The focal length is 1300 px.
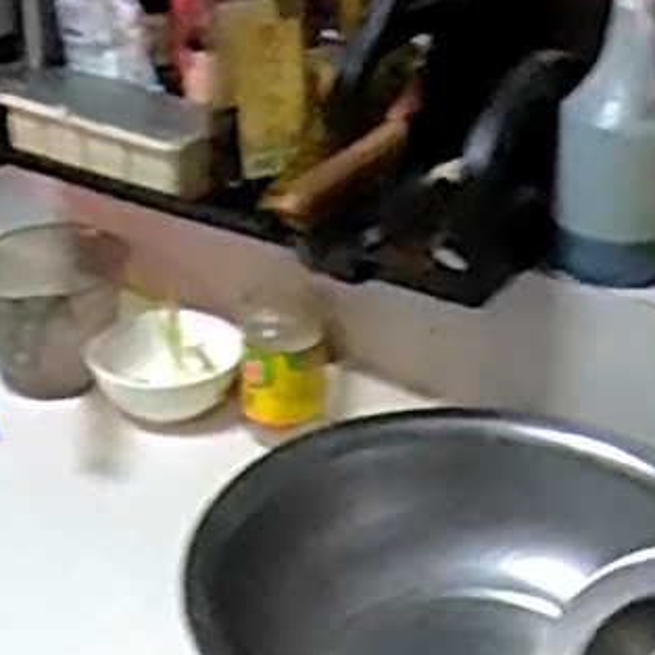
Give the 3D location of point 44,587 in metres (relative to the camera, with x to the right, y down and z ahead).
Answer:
(-0.259, 0.238, 1.203)

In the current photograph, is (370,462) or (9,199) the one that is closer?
(370,462)

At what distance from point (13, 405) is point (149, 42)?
329mm

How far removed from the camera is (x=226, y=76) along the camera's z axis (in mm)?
964

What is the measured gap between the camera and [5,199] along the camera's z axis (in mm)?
1381

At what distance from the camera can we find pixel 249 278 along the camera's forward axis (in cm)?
115.0

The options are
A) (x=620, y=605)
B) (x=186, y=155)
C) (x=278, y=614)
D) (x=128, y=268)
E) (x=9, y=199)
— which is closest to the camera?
(x=620, y=605)

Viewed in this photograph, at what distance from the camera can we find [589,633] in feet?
1.147

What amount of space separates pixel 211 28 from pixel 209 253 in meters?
0.222

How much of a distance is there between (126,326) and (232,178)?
204mm

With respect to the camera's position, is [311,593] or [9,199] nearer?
[311,593]

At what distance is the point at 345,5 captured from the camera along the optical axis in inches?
39.07

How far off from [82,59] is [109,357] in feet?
0.850

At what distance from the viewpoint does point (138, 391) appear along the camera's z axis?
1.060 metres

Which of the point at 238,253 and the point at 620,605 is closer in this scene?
the point at 620,605

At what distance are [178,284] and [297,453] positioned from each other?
1.071 feet

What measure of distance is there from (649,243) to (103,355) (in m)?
0.483

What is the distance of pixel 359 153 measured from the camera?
32.88 inches

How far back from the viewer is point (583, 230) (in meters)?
0.896

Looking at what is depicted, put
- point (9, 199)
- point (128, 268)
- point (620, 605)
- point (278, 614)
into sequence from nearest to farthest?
point (620, 605)
point (278, 614)
point (128, 268)
point (9, 199)

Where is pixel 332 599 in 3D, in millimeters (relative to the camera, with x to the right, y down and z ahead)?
(3, 174, 847)

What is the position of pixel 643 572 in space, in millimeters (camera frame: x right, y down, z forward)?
(83, 64, 349)

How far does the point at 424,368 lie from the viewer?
1.099m
